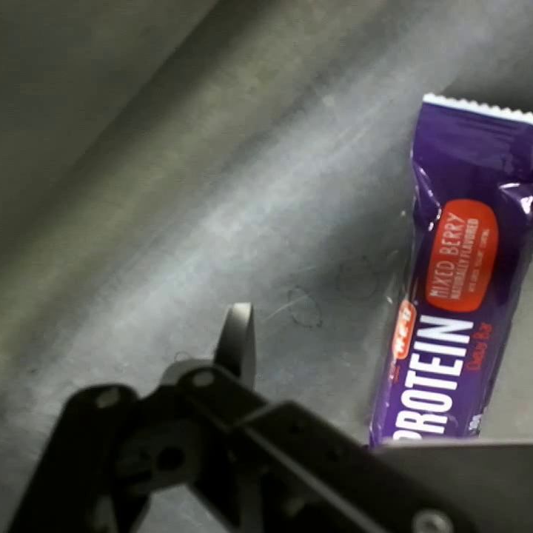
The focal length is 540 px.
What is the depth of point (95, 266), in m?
0.201
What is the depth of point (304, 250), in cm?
19.2
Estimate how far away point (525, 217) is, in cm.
16.2
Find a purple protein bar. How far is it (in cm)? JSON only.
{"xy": [491, 152], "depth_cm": 15.5}
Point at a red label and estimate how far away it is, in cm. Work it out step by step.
Location: (468, 232)
Edge pixels: (452, 311), (474, 200)
Apparent size = √((474 - 452)² + (311 - 200)²) = 113 px
Real size ≈ 3.7 cm
Distance = focal length × real size / apparent size = 540 × 3.7 / 113 = 17.7 cm
